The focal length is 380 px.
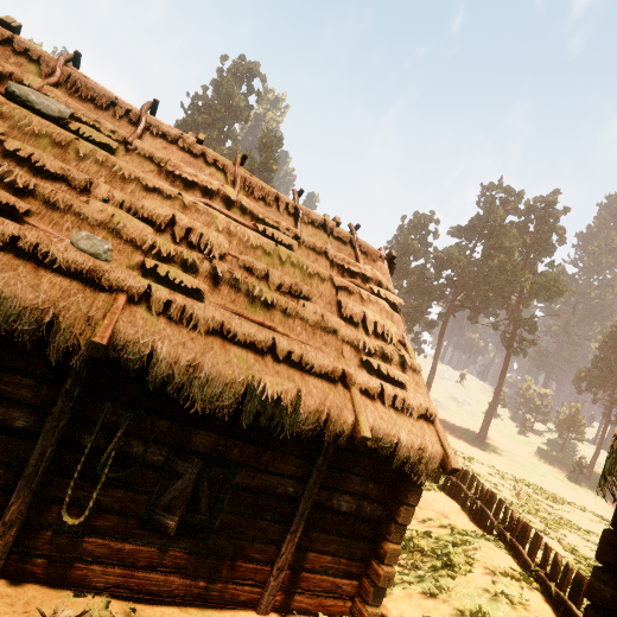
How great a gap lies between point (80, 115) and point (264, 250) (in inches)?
166

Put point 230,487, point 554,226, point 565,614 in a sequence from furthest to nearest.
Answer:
1. point 554,226
2. point 565,614
3. point 230,487

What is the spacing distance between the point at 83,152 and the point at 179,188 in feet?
5.98

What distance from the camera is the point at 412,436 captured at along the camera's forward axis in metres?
6.81

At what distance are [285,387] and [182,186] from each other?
4.76 metres

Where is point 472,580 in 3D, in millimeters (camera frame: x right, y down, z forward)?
(3544, 5930, 8357)

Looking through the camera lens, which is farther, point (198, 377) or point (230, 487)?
point (230, 487)

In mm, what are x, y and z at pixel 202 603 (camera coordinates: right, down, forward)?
(-1643, 4540, 5581)

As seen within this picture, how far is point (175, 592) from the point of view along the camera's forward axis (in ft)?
17.7

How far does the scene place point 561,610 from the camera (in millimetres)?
8056

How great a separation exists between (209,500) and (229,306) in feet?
10.0

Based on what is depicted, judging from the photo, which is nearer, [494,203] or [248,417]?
[248,417]

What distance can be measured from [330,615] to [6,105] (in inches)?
400

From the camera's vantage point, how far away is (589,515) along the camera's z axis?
2795 cm

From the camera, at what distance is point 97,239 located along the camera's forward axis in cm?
527

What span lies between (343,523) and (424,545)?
4.97m

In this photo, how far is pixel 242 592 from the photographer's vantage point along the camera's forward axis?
586cm

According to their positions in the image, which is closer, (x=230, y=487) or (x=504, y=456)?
(x=230, y=487)

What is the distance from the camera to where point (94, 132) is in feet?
21.9

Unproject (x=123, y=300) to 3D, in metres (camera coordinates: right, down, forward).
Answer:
(-2.47, -0.10, 4.88)

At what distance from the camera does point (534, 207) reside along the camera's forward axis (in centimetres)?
5812

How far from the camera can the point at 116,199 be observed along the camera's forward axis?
6.03m

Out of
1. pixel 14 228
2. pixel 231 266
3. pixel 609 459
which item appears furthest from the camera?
pixel 231 266
